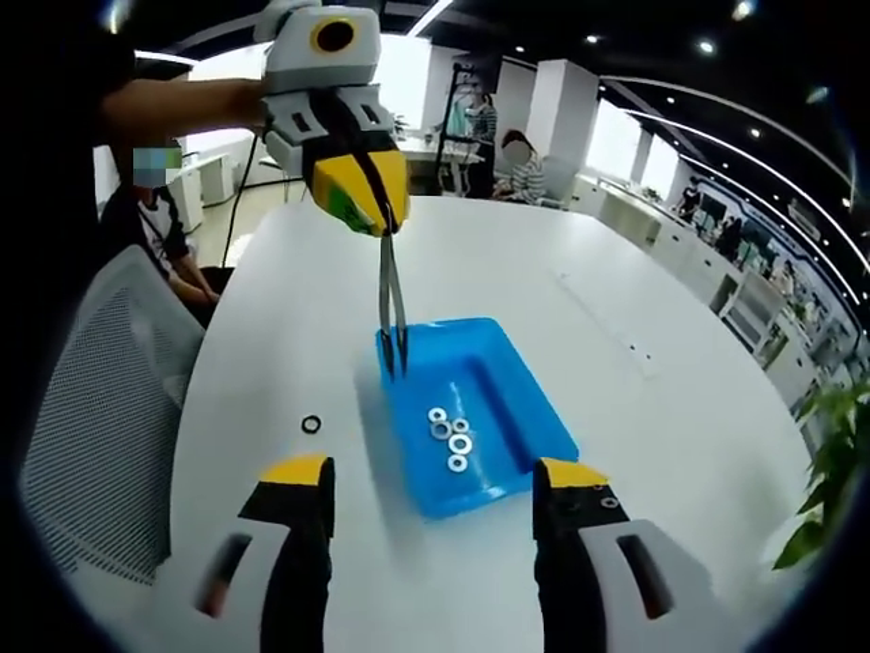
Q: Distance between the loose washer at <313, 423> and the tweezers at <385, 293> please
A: 15.3 cm.
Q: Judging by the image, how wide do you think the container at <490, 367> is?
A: 13.4 cm.
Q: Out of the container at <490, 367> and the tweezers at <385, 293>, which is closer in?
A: The tweezers.
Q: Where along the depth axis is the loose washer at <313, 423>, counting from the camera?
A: 23.1 cm.
